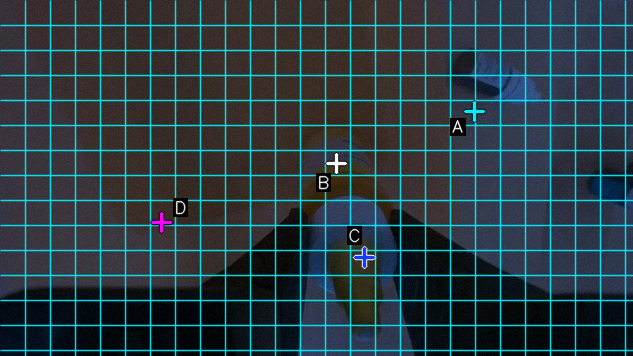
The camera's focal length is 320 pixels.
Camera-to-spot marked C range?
8.5cm
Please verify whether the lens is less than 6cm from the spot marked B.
no
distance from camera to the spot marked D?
19.1cm
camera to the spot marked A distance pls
18.3cm
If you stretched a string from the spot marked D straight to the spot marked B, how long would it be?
12.8cm
